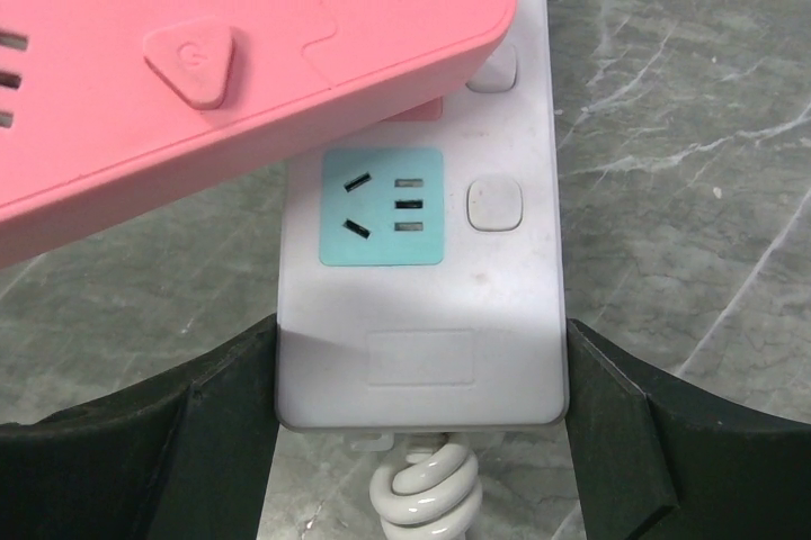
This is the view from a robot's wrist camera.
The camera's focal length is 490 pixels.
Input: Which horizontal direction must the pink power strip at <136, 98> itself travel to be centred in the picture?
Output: right
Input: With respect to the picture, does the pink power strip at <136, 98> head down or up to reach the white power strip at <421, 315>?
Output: down
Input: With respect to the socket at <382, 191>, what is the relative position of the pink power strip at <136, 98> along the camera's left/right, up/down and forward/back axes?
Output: 35 millimetres to the left, then 9 millimetres up, then 49 millimetres back
